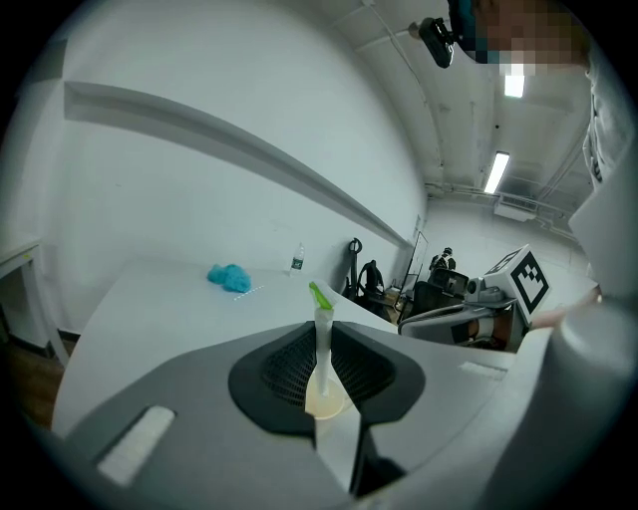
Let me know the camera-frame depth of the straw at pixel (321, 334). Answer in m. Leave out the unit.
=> 0.10
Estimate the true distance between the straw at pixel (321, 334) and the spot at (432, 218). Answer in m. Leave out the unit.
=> 4.73
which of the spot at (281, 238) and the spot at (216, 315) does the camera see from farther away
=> spot at (281, 238)
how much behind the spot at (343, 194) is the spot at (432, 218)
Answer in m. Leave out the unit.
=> 2.25
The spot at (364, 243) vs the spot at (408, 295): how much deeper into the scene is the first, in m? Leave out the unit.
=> 0.52
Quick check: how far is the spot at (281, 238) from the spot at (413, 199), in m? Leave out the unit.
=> 2.77
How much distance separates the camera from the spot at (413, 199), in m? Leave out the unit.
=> 2.59
